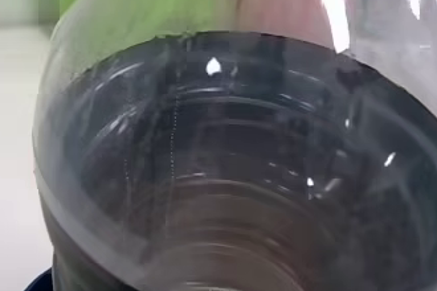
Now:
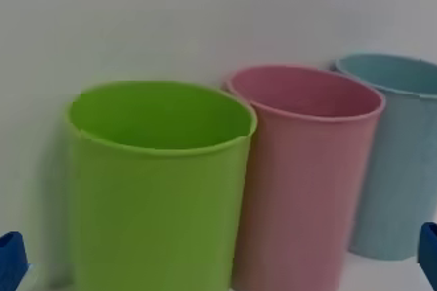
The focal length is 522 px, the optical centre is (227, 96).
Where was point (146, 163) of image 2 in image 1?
out of view
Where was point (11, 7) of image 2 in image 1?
out of view
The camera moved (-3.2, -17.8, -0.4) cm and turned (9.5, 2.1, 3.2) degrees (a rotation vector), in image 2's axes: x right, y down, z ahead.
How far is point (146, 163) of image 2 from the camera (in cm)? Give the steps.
Match in image 1: out of view, so can't triangulate
Depth ≈ 38.1 cm
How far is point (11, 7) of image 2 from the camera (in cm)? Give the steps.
Match in image 1: out of view, so can't triangulate
Depth ≈ 43.5 cm
